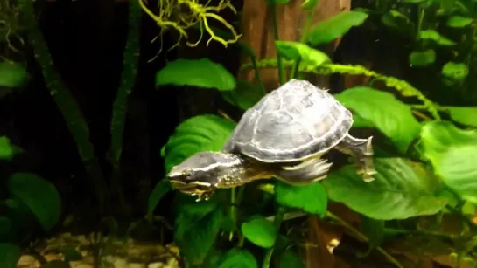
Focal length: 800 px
breadth of the green leaf at (388, 190) ... 5 cm
the turtle at (277, 143) measured width ... 6 cm
camera-to-green leaf at (388, 190) distance ... 64 cm
the green leaf at (388, 190) to the turtle at (277, 143) dist ... 15 cm
distance camera to the turtle at (277, 143) ... 52 cm
object length the green leaf at (388, 190) ... 10 cm
longest side of the turtle at (277, 143) ... 13 cm
